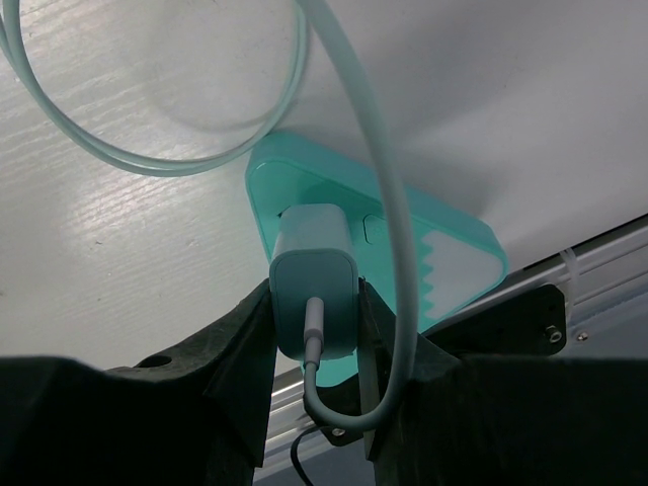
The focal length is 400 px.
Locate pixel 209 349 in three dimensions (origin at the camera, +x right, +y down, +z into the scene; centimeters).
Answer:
(-2.6, 2.3, 8.3)

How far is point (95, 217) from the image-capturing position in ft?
0.625

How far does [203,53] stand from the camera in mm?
165

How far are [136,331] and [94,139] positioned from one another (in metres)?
0.114

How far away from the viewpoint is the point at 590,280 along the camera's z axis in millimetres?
285

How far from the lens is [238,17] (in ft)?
0.527

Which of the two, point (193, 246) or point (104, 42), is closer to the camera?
point (104, 42)

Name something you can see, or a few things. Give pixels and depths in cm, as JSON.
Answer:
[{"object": "teal power strip", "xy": [446, 244], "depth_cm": 18.6}, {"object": "teal plug", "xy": [315, 274], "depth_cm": 12.5}]

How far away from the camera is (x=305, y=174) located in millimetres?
164

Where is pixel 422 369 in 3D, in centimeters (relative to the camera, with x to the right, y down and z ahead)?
(1.6, 2.3, 7.0)

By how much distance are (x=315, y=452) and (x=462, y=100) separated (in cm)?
28.5

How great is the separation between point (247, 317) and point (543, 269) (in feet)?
0.785

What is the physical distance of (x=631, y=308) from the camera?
0.307 meters

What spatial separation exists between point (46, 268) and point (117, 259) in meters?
0.035

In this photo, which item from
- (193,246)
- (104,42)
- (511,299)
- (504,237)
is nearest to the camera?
(104,42)

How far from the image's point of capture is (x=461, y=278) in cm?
19.7

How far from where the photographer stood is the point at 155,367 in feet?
0.232

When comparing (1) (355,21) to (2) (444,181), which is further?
(2) (444,181)
